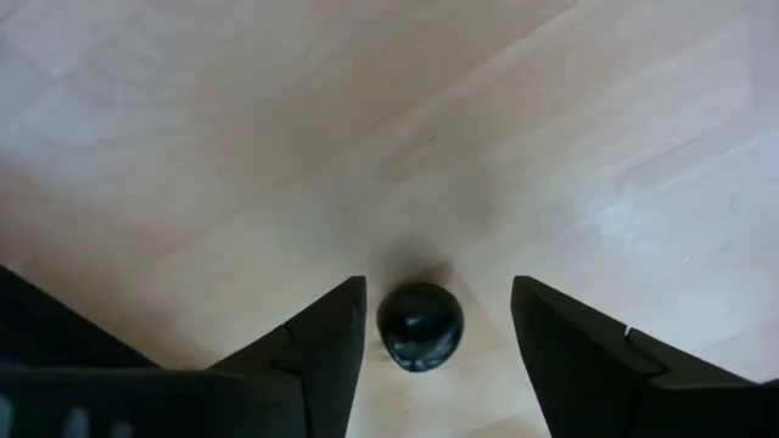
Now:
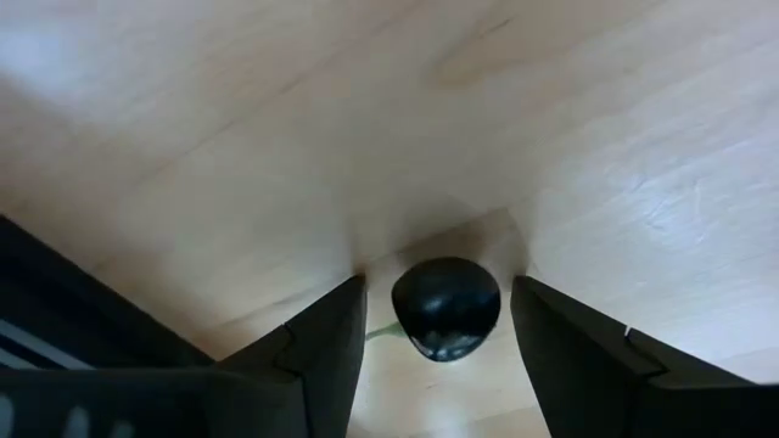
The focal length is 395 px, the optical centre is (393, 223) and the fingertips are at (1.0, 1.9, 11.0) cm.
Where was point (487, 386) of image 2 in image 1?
[461, 399]
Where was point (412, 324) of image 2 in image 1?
[393, 338]
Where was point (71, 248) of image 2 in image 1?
[94, 314]
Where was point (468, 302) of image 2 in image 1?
[438, 320]
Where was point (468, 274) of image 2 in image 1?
[438, 296]
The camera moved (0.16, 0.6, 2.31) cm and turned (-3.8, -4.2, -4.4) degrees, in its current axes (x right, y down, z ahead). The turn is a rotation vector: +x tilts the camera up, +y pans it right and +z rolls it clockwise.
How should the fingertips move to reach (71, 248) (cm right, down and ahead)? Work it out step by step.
In image 1: (94, 314)
Lens distortion: small
Without the rotation = (94, 314) rotated by (3.8, 4.2, 4.4) degrees = (135, 262)
Disparity in x = 135 − 71 = 64 px
Pixels from centre = 135 − 393 = -258 px
Depth = (focal length × move right − pixels from centre × move ahead) / disparity = (395 × 0.16 − (-258) × 2.31) / 64 = (63.2 − (-595.98)) / 64 = 659.18 / 64 = 10.3 cm
Right of the camera = (x − centre x) × depth / focal length = (71 − 393) × 10.3 / 395 = -8.4 cm
Down from the camera = (y − centre y) × depth / focal length = (248 − 223) × 10.3 / 395 = 0.7 cm
From the fingertips = (right, down, depth) − fingertips = (-8.4, 0.7, 10.3) − (1.0, 1.9, 11.0) = (-9.4, -1.2, -0.7) cm
Is that point where the fingertips would close? no
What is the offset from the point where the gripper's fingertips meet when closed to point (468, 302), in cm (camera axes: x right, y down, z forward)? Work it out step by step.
In image 1: (438, 320)
Lens distortion: small, but the parallax is too slight for a reliable depth
Depth ≈ 9.7 cm
Right of the camera = (x − centre x) × depth / focal length = (468 − 393) × 9.7 / 395 = 1.8 cm
Down from the camera = (y − centre y) × depth / focal length = (302 − 223) × 9.7 / 395 = 1.9 cm
From the fingertips = (right, down, depth) − fingertips = (1.8, 1.9, 9.7) − (1.0, 1.9, 11.0) = (0.8, 0.0, -1.3) cm
Is that point where the fingertips would close? yes
